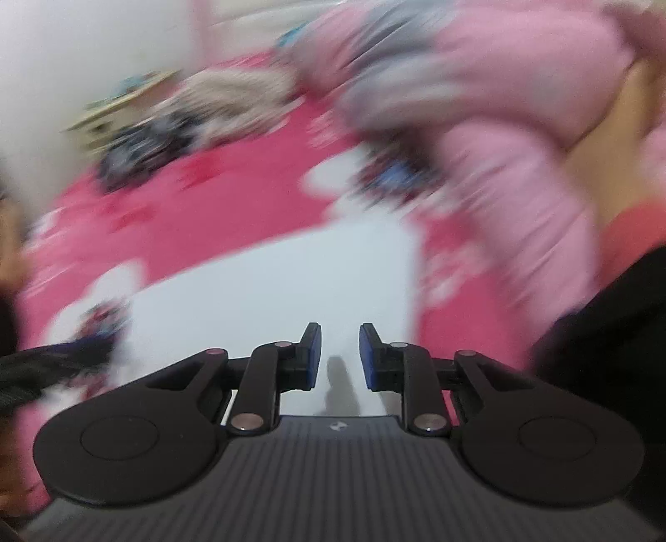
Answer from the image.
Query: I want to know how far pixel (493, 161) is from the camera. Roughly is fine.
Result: 240mm
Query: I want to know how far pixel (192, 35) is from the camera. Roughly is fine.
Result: 1019mm
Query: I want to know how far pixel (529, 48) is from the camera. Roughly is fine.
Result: 184mm
